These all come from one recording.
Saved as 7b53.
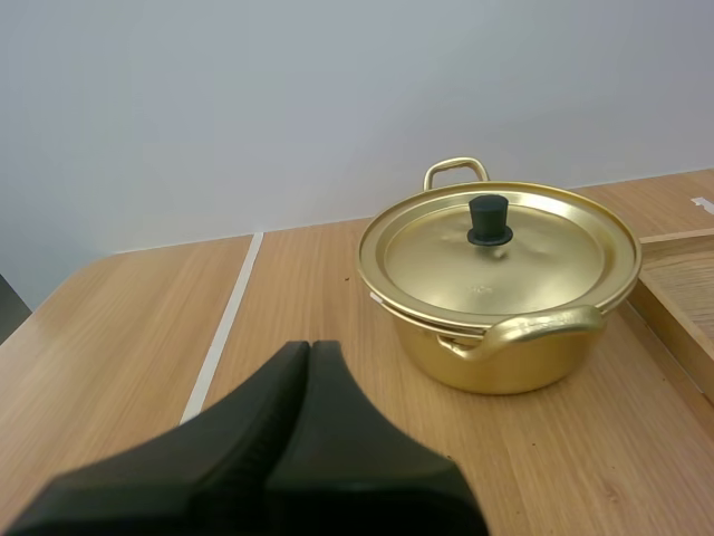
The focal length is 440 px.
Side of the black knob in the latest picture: right.
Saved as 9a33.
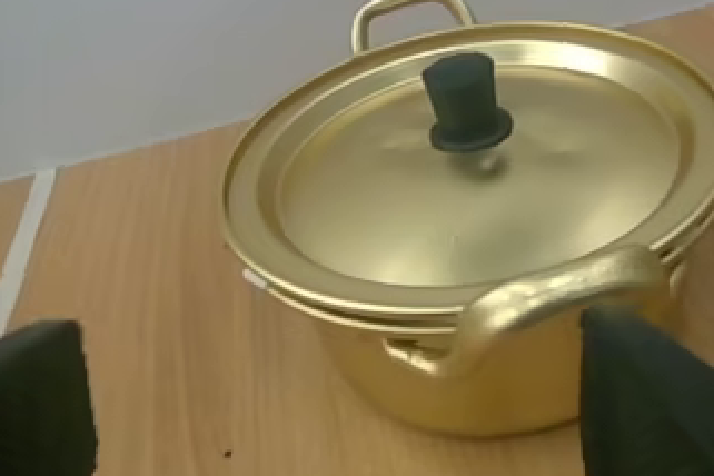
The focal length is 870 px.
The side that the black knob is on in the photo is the right.
